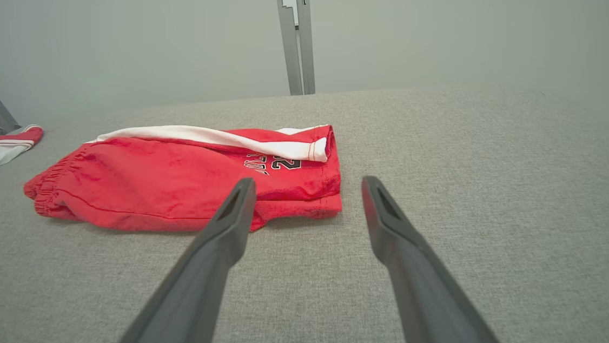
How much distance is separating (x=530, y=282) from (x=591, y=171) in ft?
0.541

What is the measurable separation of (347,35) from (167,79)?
20.76 inches

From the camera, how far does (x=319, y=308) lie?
185mm

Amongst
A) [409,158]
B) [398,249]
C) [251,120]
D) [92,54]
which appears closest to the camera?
[398,249]

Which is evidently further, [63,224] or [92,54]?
[92,54]

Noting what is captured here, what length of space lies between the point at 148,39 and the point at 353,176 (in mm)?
732

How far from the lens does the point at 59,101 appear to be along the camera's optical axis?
2.665ft

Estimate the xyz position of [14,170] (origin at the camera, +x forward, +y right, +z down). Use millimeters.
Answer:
(348, -409, -1)

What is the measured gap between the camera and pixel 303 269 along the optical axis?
0.205 metres

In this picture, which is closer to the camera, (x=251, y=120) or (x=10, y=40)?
(x=251, y=120)

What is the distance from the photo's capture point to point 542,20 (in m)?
0.627

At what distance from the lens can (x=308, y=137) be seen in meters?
0.294

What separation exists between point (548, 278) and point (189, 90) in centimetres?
85.2

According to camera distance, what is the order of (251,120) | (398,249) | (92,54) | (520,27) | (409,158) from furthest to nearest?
1. (92,54)
2. (520,27)
3. (251,120)
4. (409,158)
5. (398,249)

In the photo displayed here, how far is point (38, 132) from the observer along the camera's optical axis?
429 mm

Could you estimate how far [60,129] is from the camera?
447mm

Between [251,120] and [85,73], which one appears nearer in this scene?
[251,120]

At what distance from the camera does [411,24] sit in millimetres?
653

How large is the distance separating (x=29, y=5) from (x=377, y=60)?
948mm

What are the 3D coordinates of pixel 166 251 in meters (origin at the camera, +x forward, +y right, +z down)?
(0.224, -0.117, 0.068)

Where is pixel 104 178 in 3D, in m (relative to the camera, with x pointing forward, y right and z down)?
(0.261, -0.202, 0.008)

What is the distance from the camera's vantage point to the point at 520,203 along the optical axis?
23.5cm

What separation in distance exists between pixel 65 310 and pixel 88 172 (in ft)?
0.434
